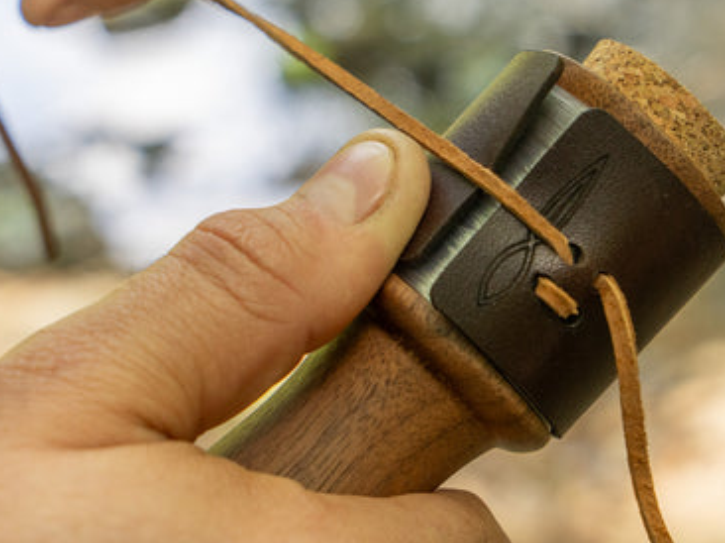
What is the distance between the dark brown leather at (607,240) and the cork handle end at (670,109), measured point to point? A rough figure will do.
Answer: 0.03m
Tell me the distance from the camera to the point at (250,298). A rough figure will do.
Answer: 0.26m
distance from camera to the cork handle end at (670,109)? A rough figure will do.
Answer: 0.27m
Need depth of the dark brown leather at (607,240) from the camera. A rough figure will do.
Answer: 0.26m
